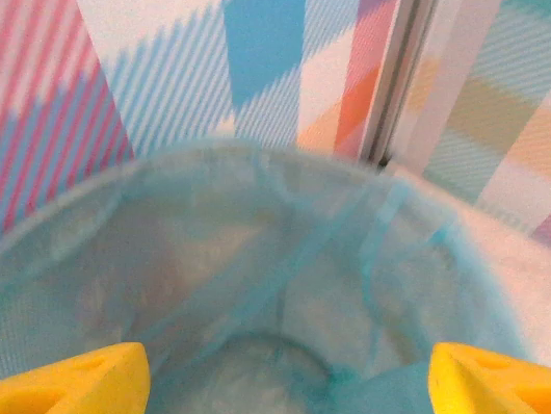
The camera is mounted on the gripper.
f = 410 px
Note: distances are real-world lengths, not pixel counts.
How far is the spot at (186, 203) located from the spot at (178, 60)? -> 8.5 cm
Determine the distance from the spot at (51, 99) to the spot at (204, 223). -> 11.9 cm
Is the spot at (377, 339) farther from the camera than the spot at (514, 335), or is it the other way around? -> the spot at (377, 339)
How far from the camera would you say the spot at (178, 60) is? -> 24.0 cm
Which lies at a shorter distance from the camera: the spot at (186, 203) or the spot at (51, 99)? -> the spot at (51, 99)
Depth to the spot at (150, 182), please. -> 23.2 cm
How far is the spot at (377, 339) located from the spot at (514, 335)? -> 10.4 cm
